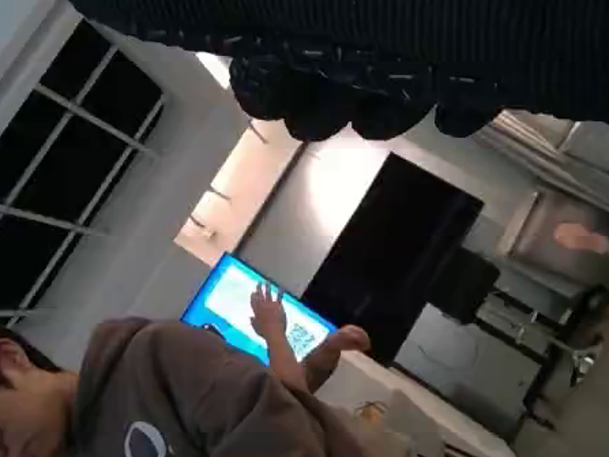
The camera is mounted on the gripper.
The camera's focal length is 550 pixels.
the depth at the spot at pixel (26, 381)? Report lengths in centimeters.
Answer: 69.6 cm
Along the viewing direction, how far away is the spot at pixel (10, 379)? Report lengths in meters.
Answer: 0.681 m
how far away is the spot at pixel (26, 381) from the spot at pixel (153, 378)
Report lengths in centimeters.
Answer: 16.2 cm
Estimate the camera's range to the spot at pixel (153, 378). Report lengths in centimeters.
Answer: 67.7 cm
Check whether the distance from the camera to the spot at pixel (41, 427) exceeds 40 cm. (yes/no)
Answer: yes
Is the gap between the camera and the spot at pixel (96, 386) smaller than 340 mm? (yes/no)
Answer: no
